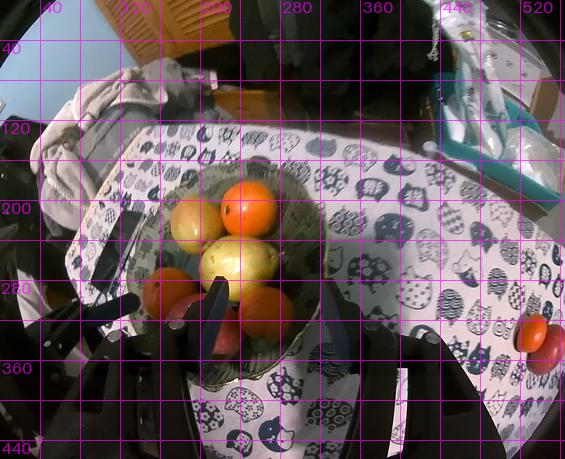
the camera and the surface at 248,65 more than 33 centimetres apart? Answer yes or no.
yes

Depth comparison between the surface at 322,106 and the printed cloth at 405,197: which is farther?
surface at 322,106

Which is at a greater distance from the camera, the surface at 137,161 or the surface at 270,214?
surface at 137,161

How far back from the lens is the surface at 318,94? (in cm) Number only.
39.5

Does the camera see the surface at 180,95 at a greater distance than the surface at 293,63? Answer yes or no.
yes

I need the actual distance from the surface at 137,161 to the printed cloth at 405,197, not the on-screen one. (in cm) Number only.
50.3

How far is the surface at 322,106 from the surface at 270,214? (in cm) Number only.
61.3

